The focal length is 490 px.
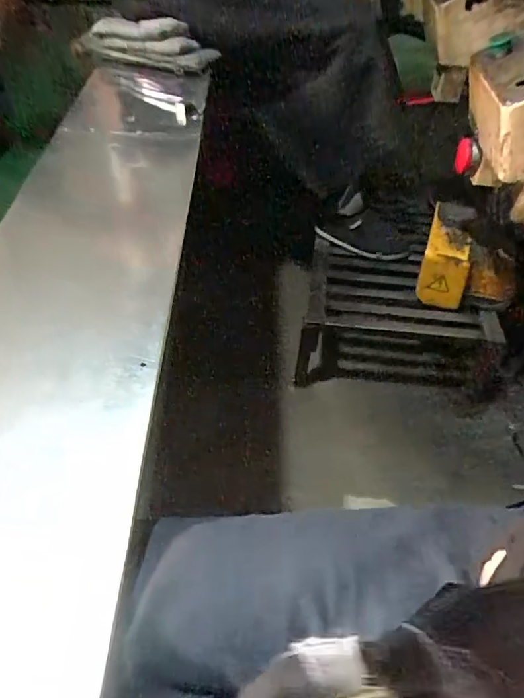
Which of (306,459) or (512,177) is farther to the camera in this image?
(306,459)

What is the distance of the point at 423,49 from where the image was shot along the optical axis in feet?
5.028

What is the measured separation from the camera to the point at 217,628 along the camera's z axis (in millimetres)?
323

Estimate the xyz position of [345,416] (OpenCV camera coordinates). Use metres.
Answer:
(0.227, 0.183, 1.329)

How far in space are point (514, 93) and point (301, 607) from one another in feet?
2.602

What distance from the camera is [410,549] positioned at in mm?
358

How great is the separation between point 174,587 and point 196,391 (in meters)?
0.959

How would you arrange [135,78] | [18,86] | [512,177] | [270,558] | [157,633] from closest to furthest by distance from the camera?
[157,633] < [270,558] < [512,177] < [135,78] < [18,86]

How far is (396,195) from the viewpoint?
1.384 metres

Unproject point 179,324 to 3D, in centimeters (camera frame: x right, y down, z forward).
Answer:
(-20.8, -6.3, 123.0)

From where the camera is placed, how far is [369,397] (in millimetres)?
1320

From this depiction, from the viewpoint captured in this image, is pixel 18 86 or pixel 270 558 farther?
pixel 18 86

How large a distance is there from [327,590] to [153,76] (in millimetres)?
939

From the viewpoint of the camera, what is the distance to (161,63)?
924 mm

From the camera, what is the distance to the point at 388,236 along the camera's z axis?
1.502 meters

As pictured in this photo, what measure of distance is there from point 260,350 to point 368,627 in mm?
1045

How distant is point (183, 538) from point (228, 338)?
952 millimetres

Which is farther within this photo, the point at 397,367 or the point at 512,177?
the point at 397,367

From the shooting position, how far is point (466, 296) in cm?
117.1

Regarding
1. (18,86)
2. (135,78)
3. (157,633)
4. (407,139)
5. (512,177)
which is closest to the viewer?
(157,633)

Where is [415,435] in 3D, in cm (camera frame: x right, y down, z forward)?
(41.1, 23.2, 130.6)

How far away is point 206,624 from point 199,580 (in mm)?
27

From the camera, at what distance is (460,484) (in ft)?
4.120
